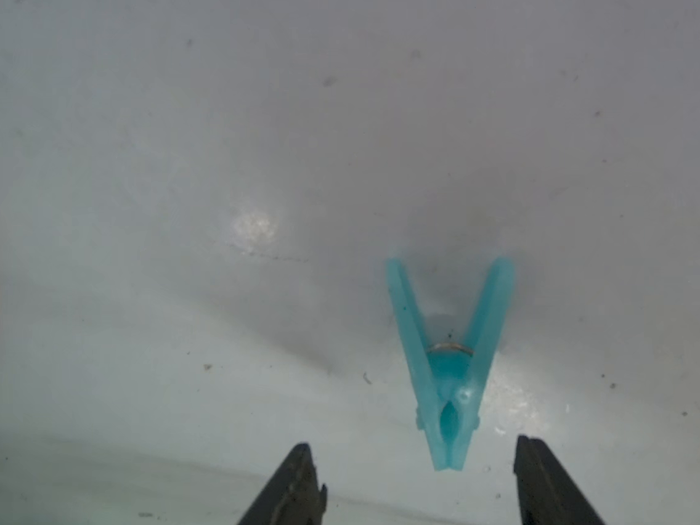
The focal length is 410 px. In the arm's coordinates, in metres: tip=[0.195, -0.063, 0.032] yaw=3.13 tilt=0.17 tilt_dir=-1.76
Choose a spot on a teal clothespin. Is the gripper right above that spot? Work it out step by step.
Teal clothespin: at (447, 366)
Going straight down, the gripper lands at: (399, 386)
Gap right in the image ~ 0.013 m
Gap up in the image ~ 0.008 m
Image right, in the arm's axes = (cos(yaw), sin(yaw)) = (cos(3.13), sin(3.13)) = (-1.000, 0.012)
Image up, in the arm's axes = (-sin(yaw), cos(yaw)) = (-0.012, -1.000)
Move = gap right * image right + gap up * image up = 0.013 * (-1.000, 0.012) + 0.008 * (-0.012, -1.000) = (-0.013, -0.008) m
New position = tip + move = (0.195, -0.063) + (-0.013, -0.008) = (0.182, -0.071) m
Distance to move = sqrt((-0.013)**2 + (-0.008)**2) = 0.015 m
Lined up (within 0.02 m)? 0.015 < 0.02, so yes
